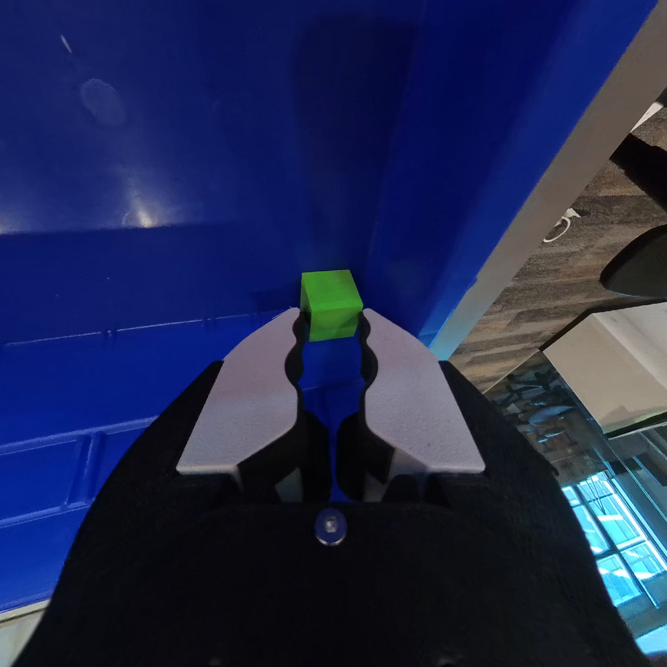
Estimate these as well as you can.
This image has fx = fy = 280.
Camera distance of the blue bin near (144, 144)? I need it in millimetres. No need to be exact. 85 millimeters.
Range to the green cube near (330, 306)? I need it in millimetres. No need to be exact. 128 millimeters.
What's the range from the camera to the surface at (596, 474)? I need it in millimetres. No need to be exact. 3699 millimeters.
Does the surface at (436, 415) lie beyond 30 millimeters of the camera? Yes.
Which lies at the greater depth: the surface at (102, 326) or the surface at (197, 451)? The surface at (102, 326).
